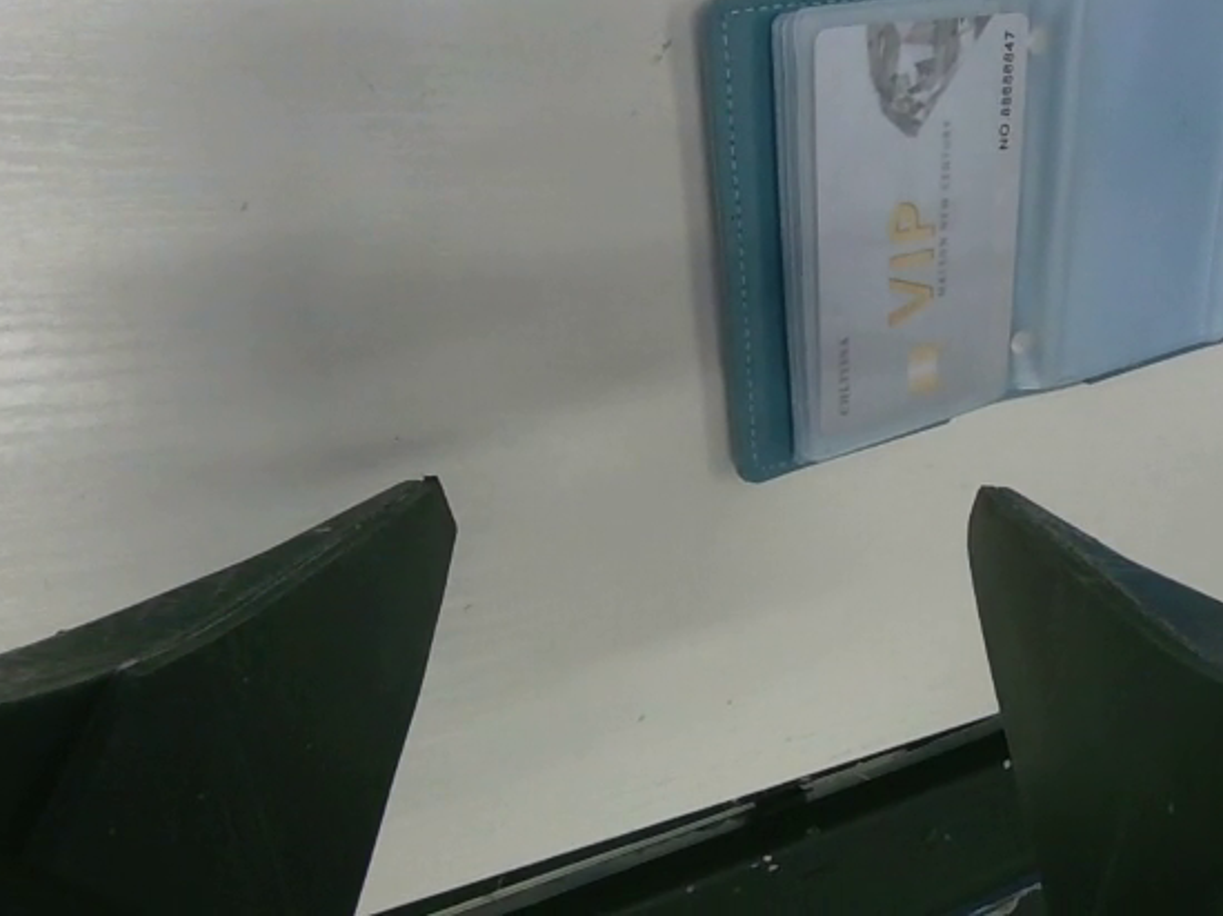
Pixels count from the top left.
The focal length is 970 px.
What's the end-to-end length of the whitish credit card @ 915,81? Answer: 3 inches.
Checking: how far is the whitish credit card @ 915,81 from the card holder @ 1001,143? Answer: 1 inch.
